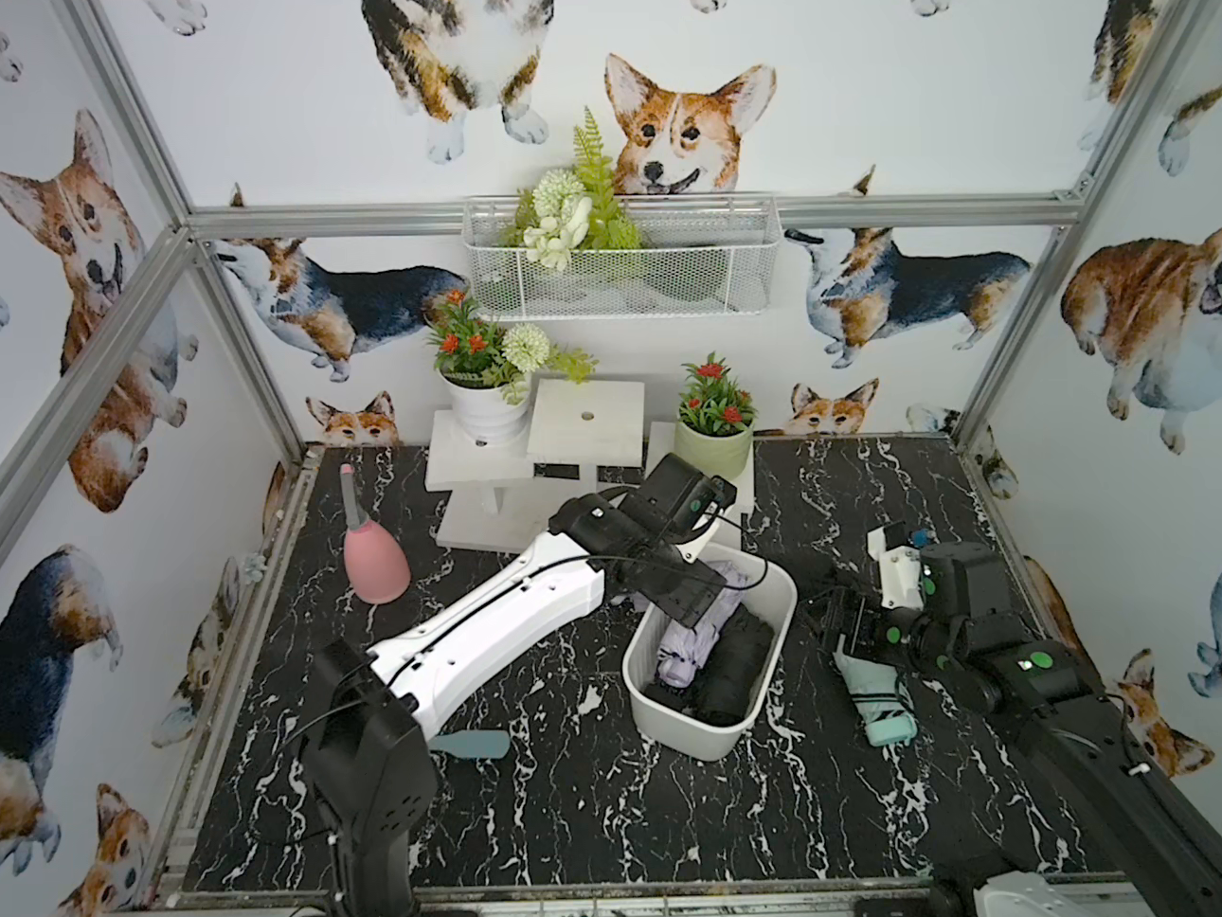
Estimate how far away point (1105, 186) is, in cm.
91.0
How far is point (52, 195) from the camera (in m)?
0.727
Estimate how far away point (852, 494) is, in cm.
117.6
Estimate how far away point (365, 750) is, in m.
0.454
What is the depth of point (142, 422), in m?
0.857
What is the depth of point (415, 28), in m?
0.795
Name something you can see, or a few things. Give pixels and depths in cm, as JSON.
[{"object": "mint green folded umbrella", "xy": [875, 690], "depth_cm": 90.1}, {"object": "green fern white flowers", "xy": [566, 210], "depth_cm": 80.7}, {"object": "pink bulb squeeze bottle", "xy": [378, 570], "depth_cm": 99.8}, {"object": "white pot red flowers", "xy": [484, 377], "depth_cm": 90.5}]
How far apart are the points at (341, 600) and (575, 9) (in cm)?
81.7
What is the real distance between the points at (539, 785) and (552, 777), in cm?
1.9
